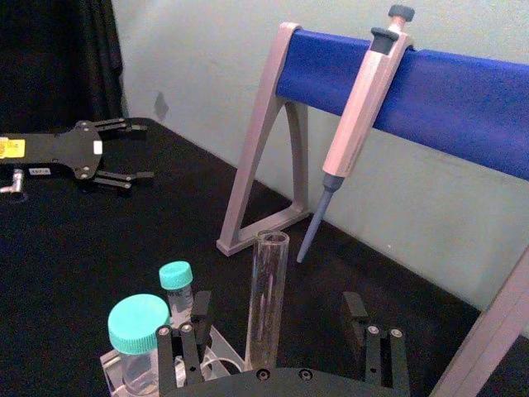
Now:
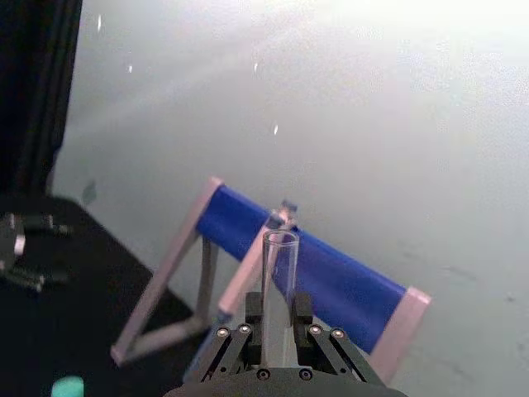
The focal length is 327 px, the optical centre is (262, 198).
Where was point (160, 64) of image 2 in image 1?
out of view
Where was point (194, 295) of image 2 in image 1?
[289, 182]
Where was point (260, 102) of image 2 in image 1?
out of view
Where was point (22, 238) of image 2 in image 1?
[99, 143]
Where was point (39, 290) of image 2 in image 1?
[128, 187]
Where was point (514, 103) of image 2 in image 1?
out of view
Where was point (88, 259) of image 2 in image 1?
[175, 167]
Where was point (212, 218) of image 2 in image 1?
[294, 76]
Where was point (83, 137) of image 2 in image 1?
[138, 49]
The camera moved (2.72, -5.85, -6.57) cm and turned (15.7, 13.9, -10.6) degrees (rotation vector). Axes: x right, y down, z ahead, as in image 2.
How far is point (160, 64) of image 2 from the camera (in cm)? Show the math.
Same point in image 1: out of view, so can't triangulate
Depth by eye ≈ 67.5 cm
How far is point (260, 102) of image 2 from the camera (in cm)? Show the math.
Same point in image 1: out of view, so can't triangulate
Depth by eye ≈ 52.8 cm
